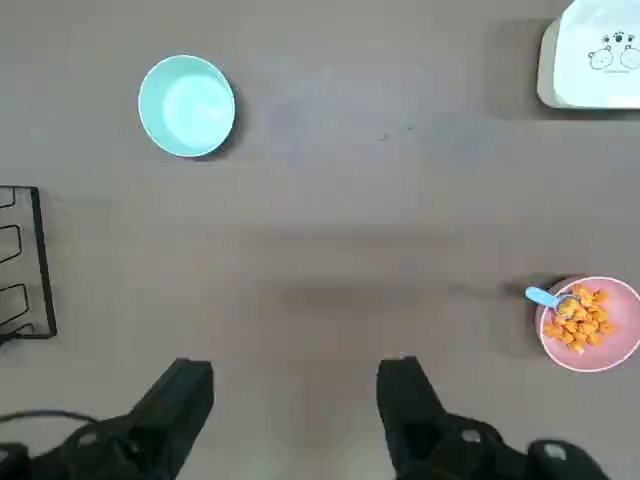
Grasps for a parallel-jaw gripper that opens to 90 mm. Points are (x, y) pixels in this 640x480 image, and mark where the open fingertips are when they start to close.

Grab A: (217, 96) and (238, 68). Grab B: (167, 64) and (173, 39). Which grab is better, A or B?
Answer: A

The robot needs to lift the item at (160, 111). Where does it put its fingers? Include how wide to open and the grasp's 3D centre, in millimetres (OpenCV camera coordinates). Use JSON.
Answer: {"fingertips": [[202, 80], [209, 55]], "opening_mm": 32, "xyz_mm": [-149, -224, 488]}

